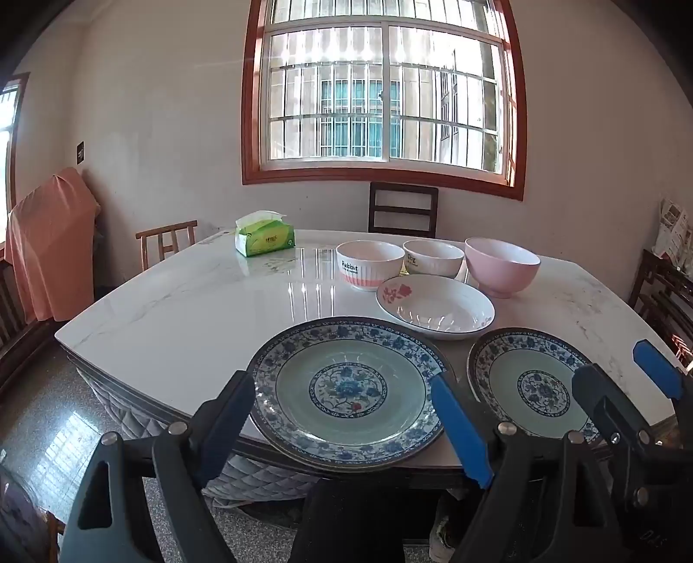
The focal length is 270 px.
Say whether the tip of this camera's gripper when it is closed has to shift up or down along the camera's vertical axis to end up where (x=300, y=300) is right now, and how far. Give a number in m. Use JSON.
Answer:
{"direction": "up", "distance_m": 0.034}

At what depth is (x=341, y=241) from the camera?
2.277 ft

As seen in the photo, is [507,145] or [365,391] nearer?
[365,391]

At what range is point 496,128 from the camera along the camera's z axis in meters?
1.113

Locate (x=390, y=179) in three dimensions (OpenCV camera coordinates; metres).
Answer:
(0.234, -0.581, 1.183)

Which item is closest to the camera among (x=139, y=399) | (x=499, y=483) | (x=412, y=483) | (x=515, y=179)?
(x=499, y=483)

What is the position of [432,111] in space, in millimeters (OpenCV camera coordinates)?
(504, -1049, 1141)

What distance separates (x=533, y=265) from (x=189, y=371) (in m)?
0.507

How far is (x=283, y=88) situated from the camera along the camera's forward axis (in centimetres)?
116.9

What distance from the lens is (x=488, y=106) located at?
3.453 feet

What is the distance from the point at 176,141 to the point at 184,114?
0.176 metres

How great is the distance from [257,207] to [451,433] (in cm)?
145.7

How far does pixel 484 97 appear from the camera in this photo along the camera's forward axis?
40.54 inches

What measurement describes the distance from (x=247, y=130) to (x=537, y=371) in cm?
151.5

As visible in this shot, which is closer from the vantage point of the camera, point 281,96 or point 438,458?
point 438,458

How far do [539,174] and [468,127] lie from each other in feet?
1.564

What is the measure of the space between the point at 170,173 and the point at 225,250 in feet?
3.907

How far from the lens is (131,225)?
4.790 ft

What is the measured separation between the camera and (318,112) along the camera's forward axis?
1.233 m

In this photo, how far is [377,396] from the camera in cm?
23.2

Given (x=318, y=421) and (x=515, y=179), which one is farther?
(x=515, y=179)

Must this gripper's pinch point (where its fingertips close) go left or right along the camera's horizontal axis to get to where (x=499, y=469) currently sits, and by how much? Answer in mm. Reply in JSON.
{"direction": "right", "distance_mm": 44}

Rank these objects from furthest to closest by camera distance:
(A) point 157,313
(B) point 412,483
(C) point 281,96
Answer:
(C) point 281,96 → (A) point 157,313 → (B) point 412,483

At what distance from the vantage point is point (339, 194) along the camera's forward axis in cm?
125.3

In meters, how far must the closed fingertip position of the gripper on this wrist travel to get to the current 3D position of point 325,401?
0.112

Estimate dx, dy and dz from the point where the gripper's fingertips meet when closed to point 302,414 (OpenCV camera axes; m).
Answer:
(-0.033, 0.064, 0.081)

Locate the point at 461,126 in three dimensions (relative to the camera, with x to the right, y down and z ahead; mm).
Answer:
(673, -978, 1153)
